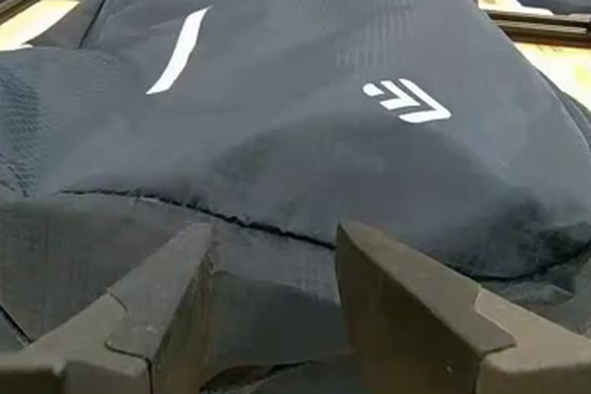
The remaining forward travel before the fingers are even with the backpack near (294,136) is 5.4 centimetres.
